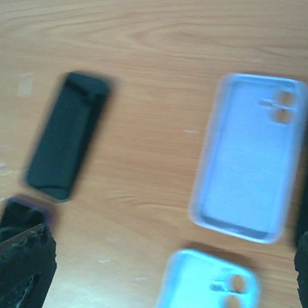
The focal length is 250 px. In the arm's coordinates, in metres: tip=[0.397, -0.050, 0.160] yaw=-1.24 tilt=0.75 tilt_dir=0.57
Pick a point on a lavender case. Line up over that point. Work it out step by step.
Lavender case: pixel (250, 157)
Where the gripper would land: (212, 224)
Error right in the picture: about 0.038 m
Error up in the picture: about 0.060 m
Picture right, in the arm's axes = (cos(yaw), sin(yaw)) = (cos(-1.24), sin(-1.24)) = (0.325, -0.946)
Picture up, in the arm's axes = (-sin(yaw), cos(yaw)) = (0.946, 0.325)
Move = error right * picture right + error up * picture up = 0.038 * (0.325, -0.946) + 0.060 * (0.946, 0.325) = (0.069, -0.016) m
Goal = tip + move = (0.397, -0.050) + (0.069, -0.016) = (0.466, -0.066) m
Length of the move = sqrt(0.069^2 + (-0.016)^2) = 0.071 m
Lined up before moving (within 0.02 m)? 0.071 >= 0.02, so no
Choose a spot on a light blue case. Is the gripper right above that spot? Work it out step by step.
Light blue case: pixel (208, 282)
Where the gripper would land: (212, 224)
Error right in the picture: about -0.007 m
Error up in the picture: about -0.051 m
Picture right, in the arm's axes = (cos(yaw), sin(yaw)) = (cos(-1.24), sin(-1.24)) = (0.325, -0.946)
Picture up, in the arm's axes = (-sin(yaw), cos(yaw)) = (0.946, 0.325)
Move = error right * picture right + error up * picture up = -0.007 * (0.325, -0.946) + (-0.051) * (0.946, 0.325) = (-0.051, -0.010) m
Goal = tip + move = (0.397, -0.050) + (-0.051, -0.010) = (0.346, -0.060) m
Length of the move = sqrt((-0.051)^2 + (-0.010)^2) = 0.052 m
Lined up (within 0.02 m)? 0.052 >= 0.02, so no
